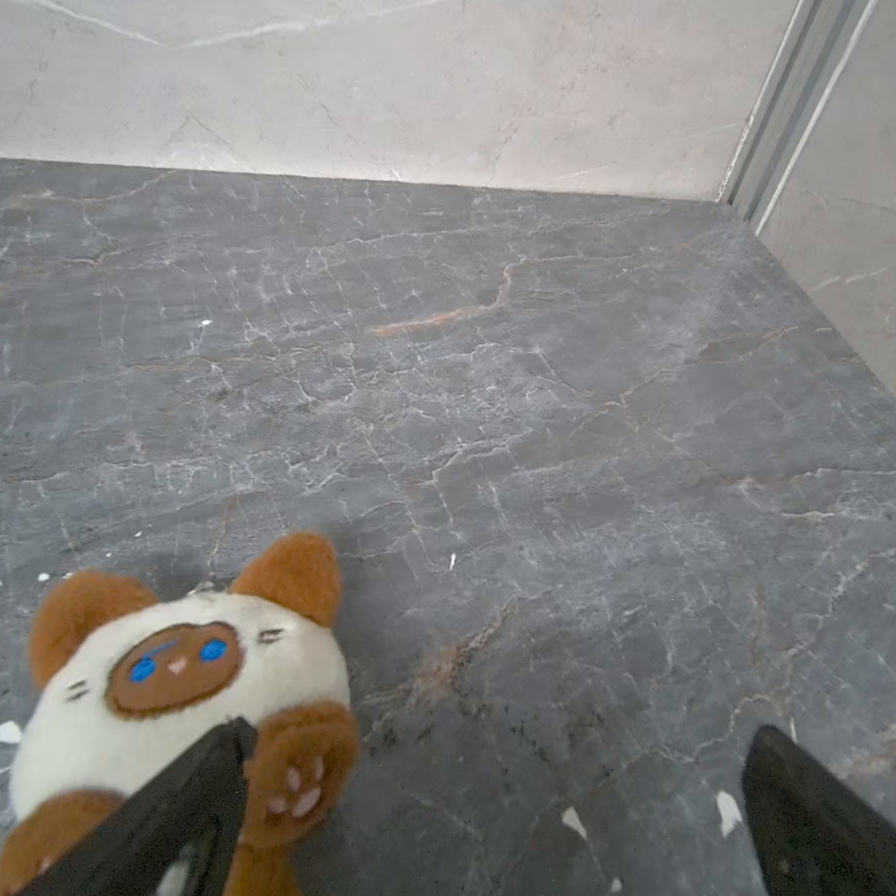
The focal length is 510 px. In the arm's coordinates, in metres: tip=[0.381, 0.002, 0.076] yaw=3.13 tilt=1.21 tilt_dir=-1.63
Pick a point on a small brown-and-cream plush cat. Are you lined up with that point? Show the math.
Small brown-and-cream plush cat: at (179, 695)
Where the gripper would land, going straight down: (484, 819)
Error right in the picture ≈ -0.076 m
Error up in the picture ≈ 0.015 m
Picture right, in the arm's axes = (cos(yaw), sin(yaw)) = (cos(3.13), sin(3.13)) = (-1.000, 0.012)
Picture up, in the arm's axes = (-sin(yaw), cos(yaw)) = (-0.012, -1.000)
Move = error right × picture right + error up × picture up = -0.076 × (-1.000, 0.012) + 0.015 × (-0.012, -1.000) = (0.076, -0.016) m
New position = tip + move = (0.381, 0.002) + (0.076, -0.016) = (0.457, -0.014) m
Distance to move = √(0.076² + (-0.016)²) = 0.078 m
Lined up (within 0.02 m)? 0.078 ≥ 0.02, so no
